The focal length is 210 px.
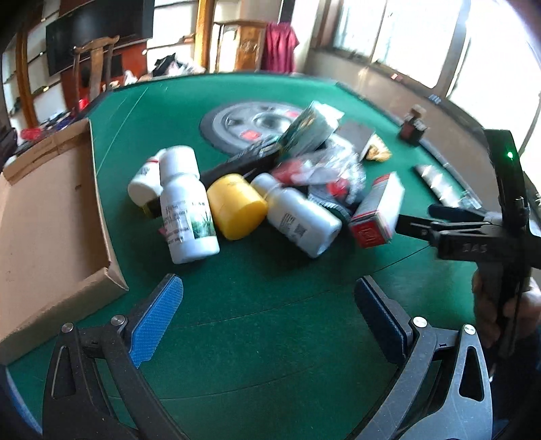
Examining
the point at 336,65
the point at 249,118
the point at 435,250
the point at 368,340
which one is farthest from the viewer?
the point at 336,65

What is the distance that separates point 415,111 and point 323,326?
0.480 meters

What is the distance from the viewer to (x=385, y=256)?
17.5cm

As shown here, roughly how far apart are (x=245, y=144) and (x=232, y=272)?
176 millimetres

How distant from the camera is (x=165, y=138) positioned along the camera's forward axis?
25.2 cm

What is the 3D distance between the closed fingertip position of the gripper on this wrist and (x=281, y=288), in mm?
22

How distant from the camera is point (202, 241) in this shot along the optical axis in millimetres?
126

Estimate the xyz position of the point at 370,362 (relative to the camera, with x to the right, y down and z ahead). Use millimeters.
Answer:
(74, 102, 113)

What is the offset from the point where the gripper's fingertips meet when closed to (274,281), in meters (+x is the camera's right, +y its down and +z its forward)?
(0.005, 0.009, 0.017)

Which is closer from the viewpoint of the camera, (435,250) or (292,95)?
(435,250)

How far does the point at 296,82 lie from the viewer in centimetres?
54.8

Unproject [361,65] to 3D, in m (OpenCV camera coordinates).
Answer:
(0.746, -1.243, 1.183)

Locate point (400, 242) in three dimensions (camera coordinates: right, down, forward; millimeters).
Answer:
(142, 22, 189)

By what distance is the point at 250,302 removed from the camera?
13.6 centimetres

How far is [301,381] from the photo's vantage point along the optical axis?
10.3 centimetres

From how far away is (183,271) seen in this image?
14.2cm

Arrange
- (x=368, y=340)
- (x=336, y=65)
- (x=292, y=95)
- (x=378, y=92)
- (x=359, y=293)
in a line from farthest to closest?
(x=336, y=65) > (x=378, y=92) > (x=292, y=95) > (x=368, y=340) > (x=359, y=293)

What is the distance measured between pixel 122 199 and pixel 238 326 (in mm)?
167

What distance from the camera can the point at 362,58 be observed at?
118.8cm

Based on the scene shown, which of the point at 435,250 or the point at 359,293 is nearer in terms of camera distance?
the point at 359,293

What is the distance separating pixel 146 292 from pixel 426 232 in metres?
0.226

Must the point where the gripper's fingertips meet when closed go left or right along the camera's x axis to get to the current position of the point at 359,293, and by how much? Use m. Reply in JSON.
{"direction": "right", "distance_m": 0.050}

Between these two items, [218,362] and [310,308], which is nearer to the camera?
[218,362]

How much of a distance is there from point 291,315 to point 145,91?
1.979 ft

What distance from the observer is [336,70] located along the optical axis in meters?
1.428

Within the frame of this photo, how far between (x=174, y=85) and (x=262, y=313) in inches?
22.90

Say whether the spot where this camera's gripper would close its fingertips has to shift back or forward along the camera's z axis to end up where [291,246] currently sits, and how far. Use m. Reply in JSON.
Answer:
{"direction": "forward", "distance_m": 0.039}
